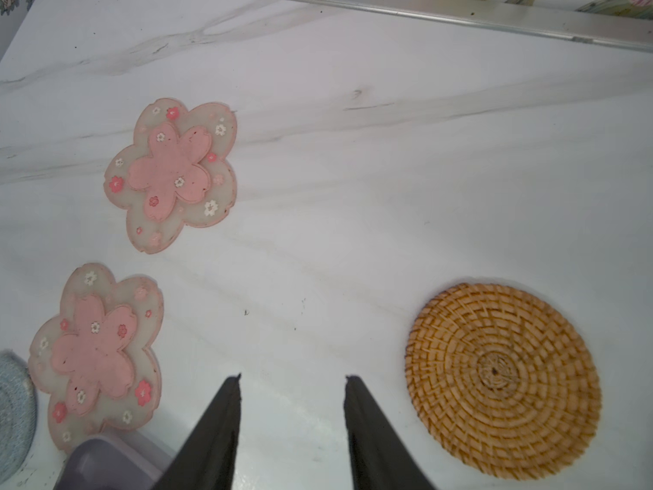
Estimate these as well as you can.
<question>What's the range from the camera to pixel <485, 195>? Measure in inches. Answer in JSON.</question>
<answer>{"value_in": 8.9}</answer>
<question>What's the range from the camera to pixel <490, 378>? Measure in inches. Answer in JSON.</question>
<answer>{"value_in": 7.9}</answer>
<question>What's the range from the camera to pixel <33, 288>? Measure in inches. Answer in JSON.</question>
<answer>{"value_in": 10.6}</answer>
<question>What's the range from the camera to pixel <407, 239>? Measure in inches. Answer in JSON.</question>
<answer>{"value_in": 9.0}</answer>
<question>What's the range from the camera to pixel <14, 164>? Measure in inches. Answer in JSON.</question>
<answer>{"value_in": 12.0}</answer>
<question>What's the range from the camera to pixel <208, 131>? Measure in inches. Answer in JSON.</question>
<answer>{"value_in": 10.7}</answer>
